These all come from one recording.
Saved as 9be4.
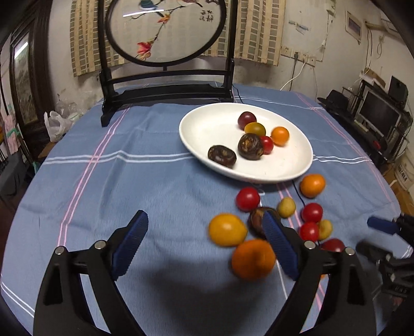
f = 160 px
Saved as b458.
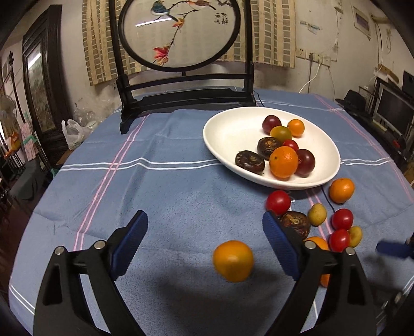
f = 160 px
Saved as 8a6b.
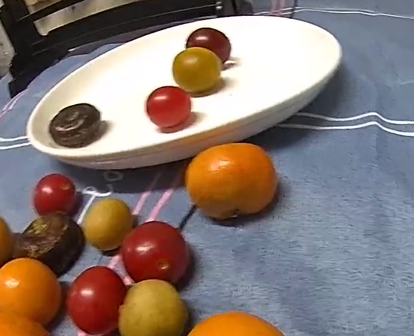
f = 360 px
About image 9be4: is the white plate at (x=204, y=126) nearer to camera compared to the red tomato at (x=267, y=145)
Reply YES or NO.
NO

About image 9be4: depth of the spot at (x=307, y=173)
The depth is 24.9 cm.

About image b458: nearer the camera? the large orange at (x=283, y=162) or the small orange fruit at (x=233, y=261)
Pretty sure it's the small orange fruit.

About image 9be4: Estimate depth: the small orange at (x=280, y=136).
Close to 27.6 cm.

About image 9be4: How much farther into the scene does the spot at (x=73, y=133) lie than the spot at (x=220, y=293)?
18.4 cm farther.

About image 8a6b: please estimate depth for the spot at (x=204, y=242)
Roughly 17.1 cm from the viewpoint.

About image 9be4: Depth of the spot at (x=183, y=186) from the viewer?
The camera is 21.9 cm from the spot at (x=183, y=186).

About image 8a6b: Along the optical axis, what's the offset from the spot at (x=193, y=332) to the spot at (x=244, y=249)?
Around 6.2 cm, I think.

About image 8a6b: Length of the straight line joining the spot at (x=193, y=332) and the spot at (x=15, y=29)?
It comes to 58.3 cm.

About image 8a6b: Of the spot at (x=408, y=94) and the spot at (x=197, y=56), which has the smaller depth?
The spot at (x=408, y=94) is closest.

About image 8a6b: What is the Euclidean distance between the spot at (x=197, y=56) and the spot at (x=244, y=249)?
It's about 17.2 cm.

